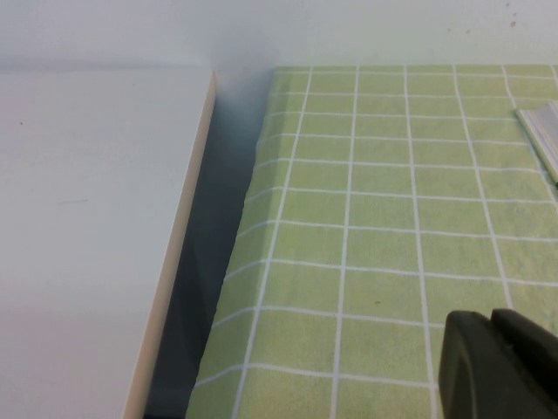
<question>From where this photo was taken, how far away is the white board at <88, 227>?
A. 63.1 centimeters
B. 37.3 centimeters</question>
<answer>B.</answer>
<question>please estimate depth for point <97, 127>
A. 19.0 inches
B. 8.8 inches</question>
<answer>A.</answer>
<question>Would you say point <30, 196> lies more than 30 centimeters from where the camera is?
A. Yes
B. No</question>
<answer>A.</answer>
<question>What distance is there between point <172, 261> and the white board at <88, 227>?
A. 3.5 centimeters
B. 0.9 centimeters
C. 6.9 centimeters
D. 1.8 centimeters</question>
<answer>C.</answer>
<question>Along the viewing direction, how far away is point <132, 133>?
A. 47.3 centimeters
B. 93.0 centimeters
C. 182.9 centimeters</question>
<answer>A.</answer>
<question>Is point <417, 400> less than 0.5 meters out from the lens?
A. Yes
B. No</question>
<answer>A.</answer>
